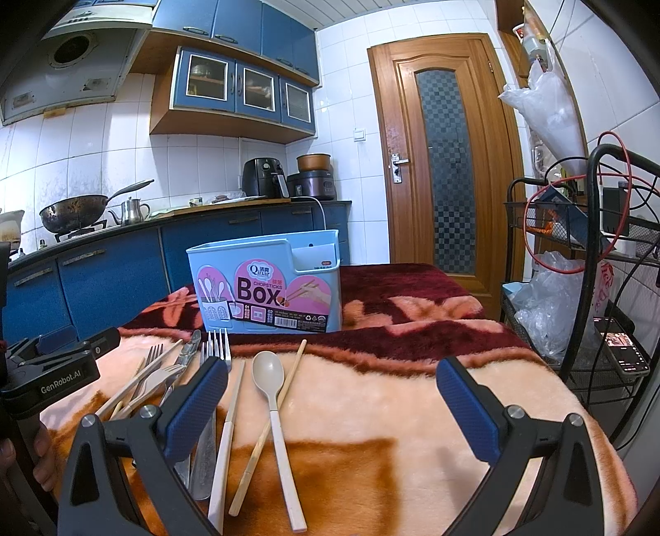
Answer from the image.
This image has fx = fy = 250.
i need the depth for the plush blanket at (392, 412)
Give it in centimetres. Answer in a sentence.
From the lens, the plush blanket at (392, 412) is about 15.6cm away.

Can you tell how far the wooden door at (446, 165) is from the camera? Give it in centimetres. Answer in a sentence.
From the lens, the wooden door at (446, 165) is about 120.2cm away.

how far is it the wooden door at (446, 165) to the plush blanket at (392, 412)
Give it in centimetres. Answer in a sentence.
A straight line from the wooden door at (446, 165) to the plush blanket at (392, 412) would be 143.2cm long.

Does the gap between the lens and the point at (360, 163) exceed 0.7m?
yes

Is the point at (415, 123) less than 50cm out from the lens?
no

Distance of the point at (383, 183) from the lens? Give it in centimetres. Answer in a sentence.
From where the picture was taken, the point at (383, 183) is about 147.7cm away.

